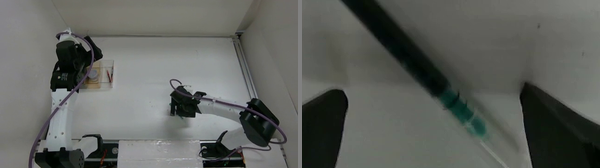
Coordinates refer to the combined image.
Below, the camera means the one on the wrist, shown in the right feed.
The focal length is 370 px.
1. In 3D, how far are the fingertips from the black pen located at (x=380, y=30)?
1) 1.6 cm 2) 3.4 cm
2) 3.4 cm
